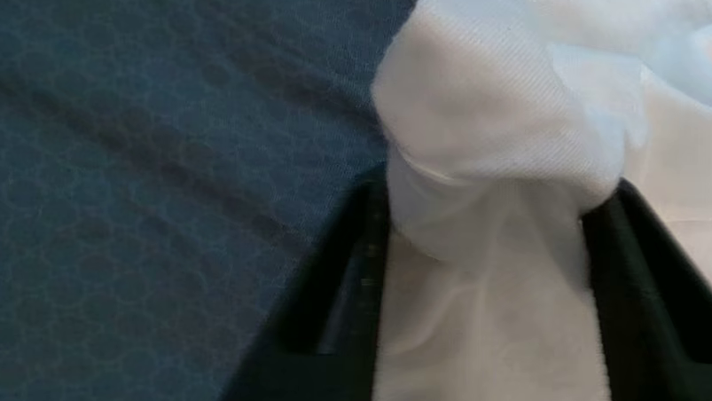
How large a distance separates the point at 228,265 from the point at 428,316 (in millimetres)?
48

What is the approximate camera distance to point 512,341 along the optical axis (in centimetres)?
12.8

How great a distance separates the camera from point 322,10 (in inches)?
6.01

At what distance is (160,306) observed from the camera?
0.136 metres

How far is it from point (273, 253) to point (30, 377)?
55mm

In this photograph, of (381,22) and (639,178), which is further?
(381,22)

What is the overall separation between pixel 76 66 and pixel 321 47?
0.057m

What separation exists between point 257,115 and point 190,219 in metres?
0.030

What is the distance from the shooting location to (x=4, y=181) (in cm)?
13.9

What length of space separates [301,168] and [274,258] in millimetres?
23

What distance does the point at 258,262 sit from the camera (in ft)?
0.463

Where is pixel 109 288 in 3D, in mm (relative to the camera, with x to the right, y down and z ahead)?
(-53, 19, 136)

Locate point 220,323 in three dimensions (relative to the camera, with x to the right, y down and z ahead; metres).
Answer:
(-0.030, 0.028, 0.136)

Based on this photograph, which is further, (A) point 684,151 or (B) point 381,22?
(B) point 381,22

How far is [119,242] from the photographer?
0.138m

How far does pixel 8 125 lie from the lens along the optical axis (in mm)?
141

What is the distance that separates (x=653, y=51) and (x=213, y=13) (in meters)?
0.109

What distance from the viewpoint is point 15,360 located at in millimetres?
132

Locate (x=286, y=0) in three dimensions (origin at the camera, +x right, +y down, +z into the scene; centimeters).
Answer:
(-1.7, -5.1, 15.2)

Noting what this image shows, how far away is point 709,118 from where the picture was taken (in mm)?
119
